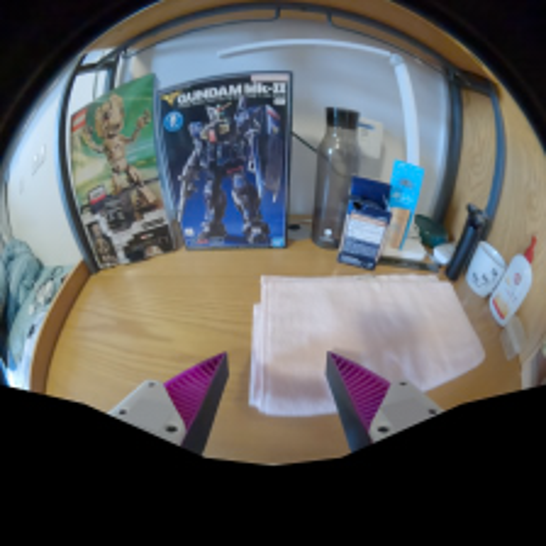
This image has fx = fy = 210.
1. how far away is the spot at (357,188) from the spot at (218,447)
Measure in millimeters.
387 millimeters
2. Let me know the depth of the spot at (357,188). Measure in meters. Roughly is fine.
0.30 meters
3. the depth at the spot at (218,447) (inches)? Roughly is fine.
6 inches
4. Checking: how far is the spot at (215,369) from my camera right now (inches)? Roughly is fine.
5 inches
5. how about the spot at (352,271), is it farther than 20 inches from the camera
No
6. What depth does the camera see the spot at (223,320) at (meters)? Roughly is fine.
0.27 meters
